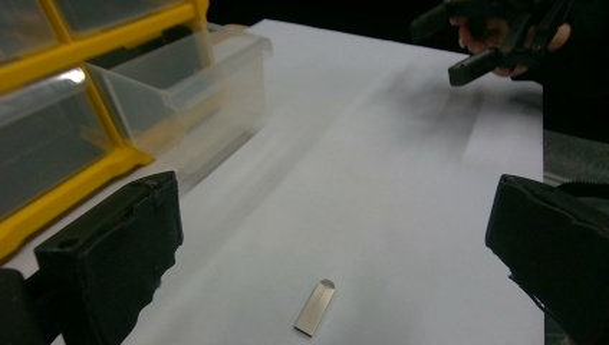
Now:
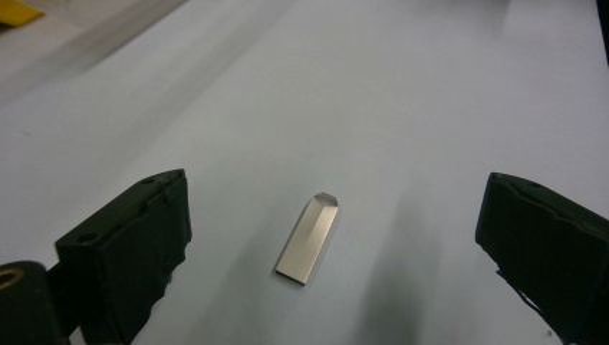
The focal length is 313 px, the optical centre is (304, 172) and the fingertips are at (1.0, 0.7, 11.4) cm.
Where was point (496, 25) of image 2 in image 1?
[461, 150]
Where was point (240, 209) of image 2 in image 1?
[274, 288]
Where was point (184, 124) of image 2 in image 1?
[242, 232]
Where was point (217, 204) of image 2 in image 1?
[261, 285]
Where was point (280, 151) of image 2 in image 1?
[301, 251]
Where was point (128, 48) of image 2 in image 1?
[209, 178]
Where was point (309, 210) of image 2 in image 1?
[317, 290]
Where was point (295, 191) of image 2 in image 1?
[309, 278]
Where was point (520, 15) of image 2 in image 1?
[479, 144]
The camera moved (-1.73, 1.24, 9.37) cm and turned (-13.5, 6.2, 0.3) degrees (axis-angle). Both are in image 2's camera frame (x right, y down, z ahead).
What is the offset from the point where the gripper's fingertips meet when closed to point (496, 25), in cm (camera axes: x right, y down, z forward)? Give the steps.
Match in image 1: (461, 150)
Lens distortion: small
With the camera's turn undone = (461, 150) rotated by (13.5, -6.2, -0.3) degrees = (426, 75)
Parallax in x = 426 - 496 = -70 px
Pixels from centre = 426 - 304 = 122 px
Depth = (focal length * move right - pixels from centre * move ahead) / parallax = (313 * (-1.73) - 122 * 9.37) / (-70) = (-541.49 - 1143.14) / (-70) = -1684.63 / (-70) = 24.1 cm
Right of the camera ~ 15.0 cm
Down from the camera ~ -11.5 cm
Offset = (right, down, depth) - fingertips = (15.0, -11.5, 24.1) - (1.0, 0.7, 11.4) = (14.0, -12.2, 12.7) cm
Is that point where the fingertips would close? no
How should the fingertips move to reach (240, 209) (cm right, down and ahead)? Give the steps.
Match in image 1: (274, 288)
Lens distortion: small
With the camera's turn undone = (274, 288) rotated by (13.5, -6.2, -0.3) degrees = (242, 211)
Parallax in x = 242 - 240 = 2 px, too small to triangulate
Depth ~ 13.1 cm
Right of the camera = (x - centre x) * depth / focal length = (240 - 304) * 13.1 / 313 = -2.7 cm
Down from the camera = (y - centre y) * depth / focal length = (209 - 172) * 13.1 / 313 = 1.5 cm
Offset = (right, down, depth) - fingertips = (-2.7, 1.5, 13.1) - (1.0, 0.7, 11.4) = (-3.7, 0.8, 1.7) cm
Is that point where the fingertips would close? maybe
